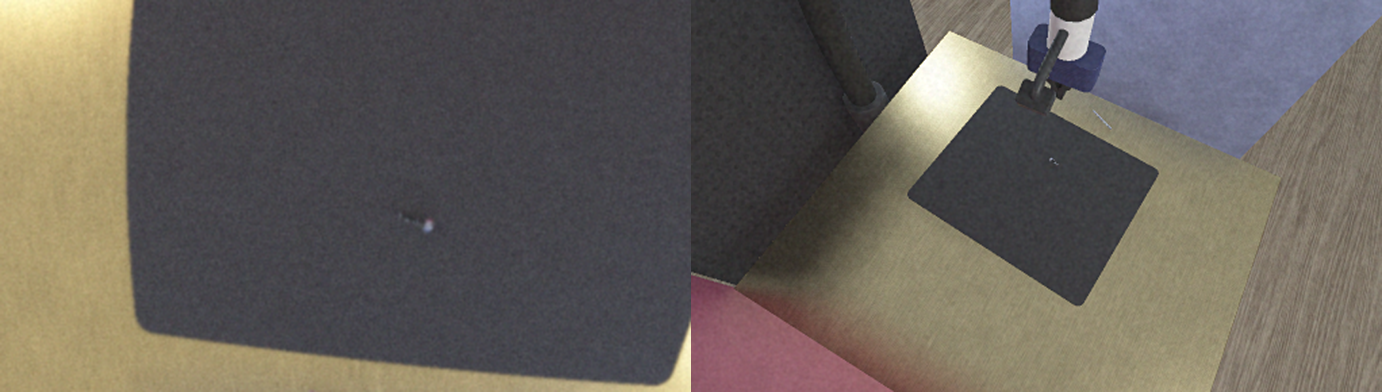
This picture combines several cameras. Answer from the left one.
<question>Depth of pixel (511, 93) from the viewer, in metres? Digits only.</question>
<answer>0.319</answer>
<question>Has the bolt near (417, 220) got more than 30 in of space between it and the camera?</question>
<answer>no</answer>
